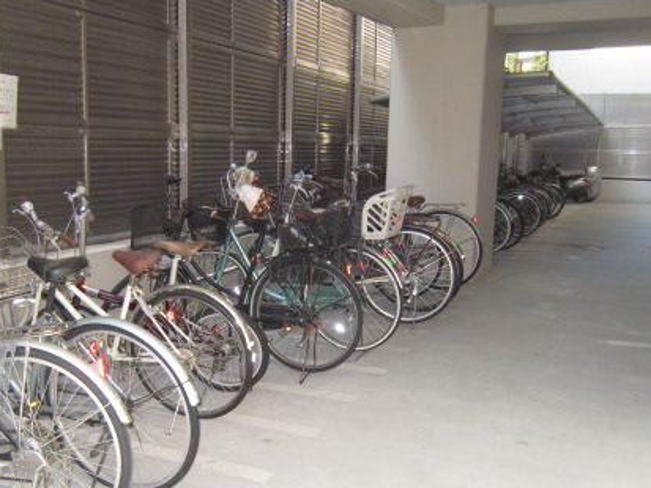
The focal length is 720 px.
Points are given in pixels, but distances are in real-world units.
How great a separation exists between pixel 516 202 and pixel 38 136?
6.92 m

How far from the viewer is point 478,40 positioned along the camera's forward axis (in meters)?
6.29

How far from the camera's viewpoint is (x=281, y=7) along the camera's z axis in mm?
6782

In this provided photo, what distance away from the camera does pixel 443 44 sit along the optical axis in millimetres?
6430

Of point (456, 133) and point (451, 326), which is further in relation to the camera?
point (456, 133)

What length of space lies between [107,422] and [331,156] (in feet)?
20.3

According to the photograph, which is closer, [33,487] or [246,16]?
[33,487]

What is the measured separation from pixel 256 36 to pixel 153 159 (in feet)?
6.13

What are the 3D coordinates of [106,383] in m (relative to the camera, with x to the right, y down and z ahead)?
(-0.66, 0.42, 2.10)

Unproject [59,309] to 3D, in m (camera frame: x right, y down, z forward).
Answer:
(-1.08, 0.26, 2.81)

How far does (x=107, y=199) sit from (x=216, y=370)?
1.77 meters

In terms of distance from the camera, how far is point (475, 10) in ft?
20.6

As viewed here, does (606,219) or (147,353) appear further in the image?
(606,219)

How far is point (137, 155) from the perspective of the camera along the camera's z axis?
478 cm

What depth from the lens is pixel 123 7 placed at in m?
4.54

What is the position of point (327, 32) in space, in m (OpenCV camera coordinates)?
(0.00, -2.25, 7.83)

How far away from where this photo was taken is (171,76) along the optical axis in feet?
16.6

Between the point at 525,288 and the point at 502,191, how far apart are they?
4.23 metres

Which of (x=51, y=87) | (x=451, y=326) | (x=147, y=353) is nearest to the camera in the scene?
(x=147, y=353)

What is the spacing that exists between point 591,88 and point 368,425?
17528 mm

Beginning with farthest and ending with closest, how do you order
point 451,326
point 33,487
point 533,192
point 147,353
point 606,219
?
1. point 606,219
2. point 533,192
3. point 451,326
4. point 147,353
5. point 33,487

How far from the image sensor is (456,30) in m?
6.37

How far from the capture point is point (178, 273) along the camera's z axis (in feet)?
11.9
